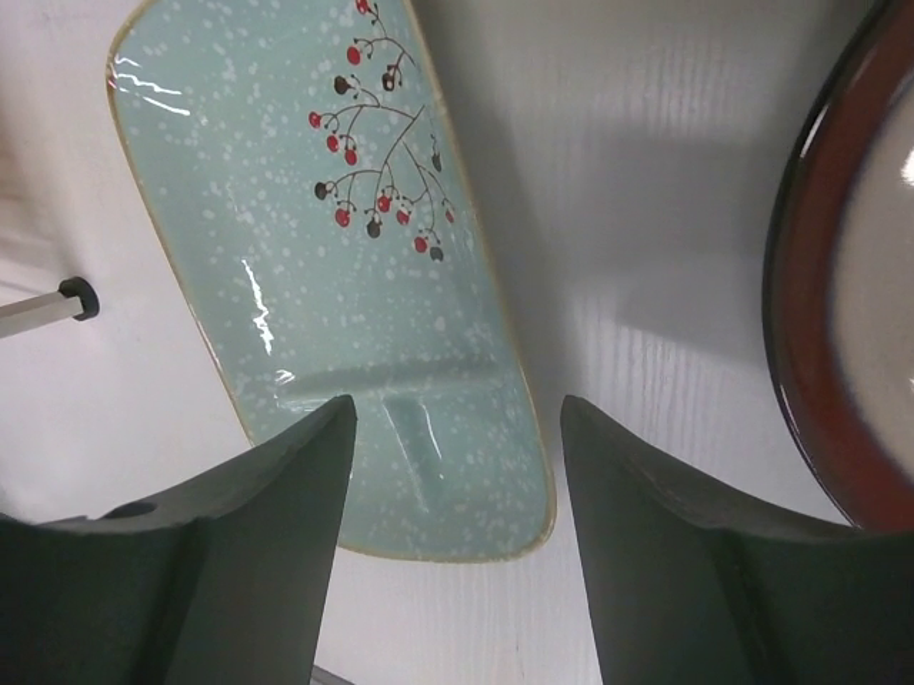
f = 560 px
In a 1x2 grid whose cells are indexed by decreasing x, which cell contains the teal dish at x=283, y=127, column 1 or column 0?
column 1
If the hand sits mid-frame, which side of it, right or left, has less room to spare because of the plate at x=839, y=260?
right
